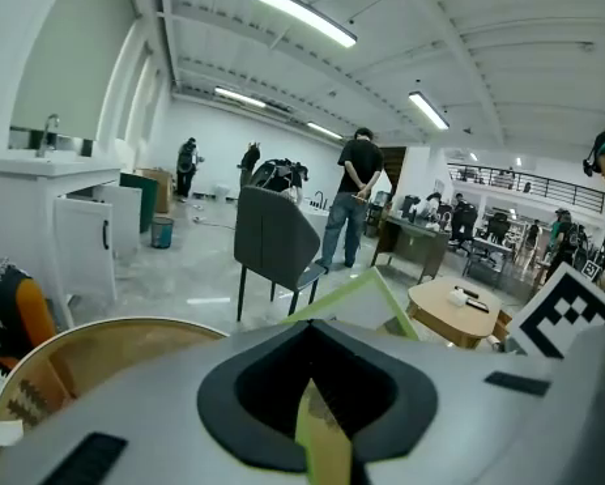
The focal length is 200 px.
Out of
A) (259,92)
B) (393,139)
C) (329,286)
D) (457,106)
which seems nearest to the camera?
(329,286)

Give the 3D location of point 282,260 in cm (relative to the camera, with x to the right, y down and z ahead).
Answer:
(-8.2, 7.8, 82.8)

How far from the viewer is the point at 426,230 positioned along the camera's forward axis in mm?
2097

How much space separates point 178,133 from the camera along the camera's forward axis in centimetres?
385.1

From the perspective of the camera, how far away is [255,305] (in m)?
1.35

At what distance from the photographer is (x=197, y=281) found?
1.43 m

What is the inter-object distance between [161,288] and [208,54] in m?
3.89

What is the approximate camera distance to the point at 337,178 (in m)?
5.32

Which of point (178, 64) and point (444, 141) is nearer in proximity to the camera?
point (178, 64)

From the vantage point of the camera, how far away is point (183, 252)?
1.80 m

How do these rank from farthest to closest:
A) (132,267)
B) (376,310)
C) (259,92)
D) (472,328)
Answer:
1. (259,92)
2. (132,267)
3. (472,328)
4. (376,310)

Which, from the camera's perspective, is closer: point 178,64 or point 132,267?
point 132,267

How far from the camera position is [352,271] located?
241.0cm

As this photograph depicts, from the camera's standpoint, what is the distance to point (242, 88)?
3340 millimetres

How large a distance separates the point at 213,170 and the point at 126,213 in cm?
407.9

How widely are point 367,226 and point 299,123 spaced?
3324mm

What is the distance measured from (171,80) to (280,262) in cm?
516.2

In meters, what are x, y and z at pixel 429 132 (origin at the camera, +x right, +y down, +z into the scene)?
(3.068, -2.604, 3.797)

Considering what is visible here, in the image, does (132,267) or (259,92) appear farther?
(259,92)

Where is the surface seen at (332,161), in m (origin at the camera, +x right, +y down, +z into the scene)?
(0.841, -2.269, 5.180)

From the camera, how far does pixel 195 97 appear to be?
11.846 feet

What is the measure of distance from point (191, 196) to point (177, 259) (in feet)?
12.47

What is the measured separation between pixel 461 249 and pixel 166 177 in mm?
6257
